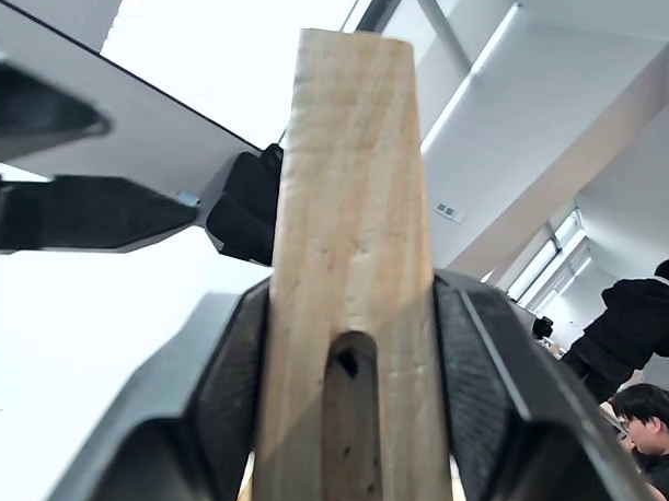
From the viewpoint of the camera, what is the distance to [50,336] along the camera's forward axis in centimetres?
40.4

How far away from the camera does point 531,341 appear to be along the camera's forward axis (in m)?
0.058

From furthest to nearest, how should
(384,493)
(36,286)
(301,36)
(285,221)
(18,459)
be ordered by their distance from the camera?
(36,286) > (18,459) > (301,36) > (285,221) > (384,493)

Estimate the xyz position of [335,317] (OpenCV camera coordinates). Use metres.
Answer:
(0.000, 0.016, 0.076)

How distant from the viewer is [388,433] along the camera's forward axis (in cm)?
6.8

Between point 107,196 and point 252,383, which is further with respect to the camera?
point 107,196

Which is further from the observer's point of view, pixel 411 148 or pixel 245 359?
pixel 411 148

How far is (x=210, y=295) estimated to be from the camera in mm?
74

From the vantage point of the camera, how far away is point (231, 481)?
0.062 meters

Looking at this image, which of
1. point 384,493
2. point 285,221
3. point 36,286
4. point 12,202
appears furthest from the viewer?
point 36,286

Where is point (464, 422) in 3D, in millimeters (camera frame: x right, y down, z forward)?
(25, 34, 63)

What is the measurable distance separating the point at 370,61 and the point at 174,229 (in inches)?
3.56

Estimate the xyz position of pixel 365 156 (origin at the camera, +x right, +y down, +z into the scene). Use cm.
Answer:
(0.9, -2.6, 9.3)

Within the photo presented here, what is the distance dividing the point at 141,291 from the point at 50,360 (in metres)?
0.213

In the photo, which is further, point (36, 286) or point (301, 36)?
point (36, 286)

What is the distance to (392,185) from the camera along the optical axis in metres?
0.090

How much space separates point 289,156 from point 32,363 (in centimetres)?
43.7

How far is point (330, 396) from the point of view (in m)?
0.072

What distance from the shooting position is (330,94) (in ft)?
0.327

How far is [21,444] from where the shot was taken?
28.8cm

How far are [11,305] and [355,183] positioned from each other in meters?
0.521

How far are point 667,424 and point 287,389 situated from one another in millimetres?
1719

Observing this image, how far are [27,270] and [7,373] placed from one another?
0.651ft
